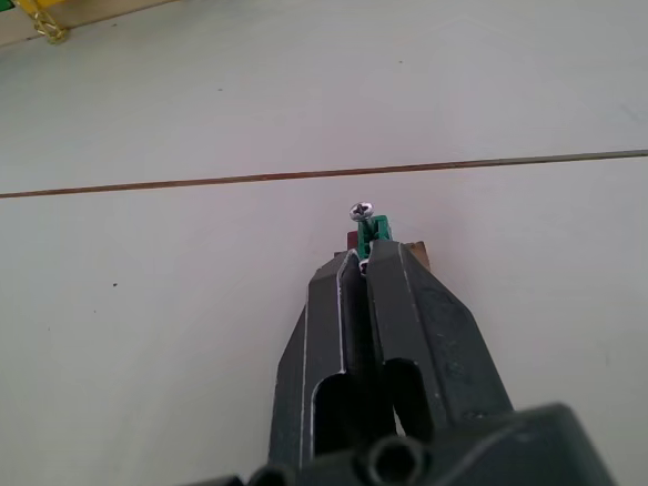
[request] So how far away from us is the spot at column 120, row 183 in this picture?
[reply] Around 197 mm.
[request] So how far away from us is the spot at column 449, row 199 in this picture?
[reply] Around 137 mm.
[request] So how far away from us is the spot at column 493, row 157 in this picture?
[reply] Around 148 mm.
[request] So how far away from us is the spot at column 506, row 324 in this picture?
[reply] Around 107 mm.
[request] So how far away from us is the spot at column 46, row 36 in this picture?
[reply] Around 357 mm.
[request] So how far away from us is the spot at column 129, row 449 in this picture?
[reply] Around 114 mm.
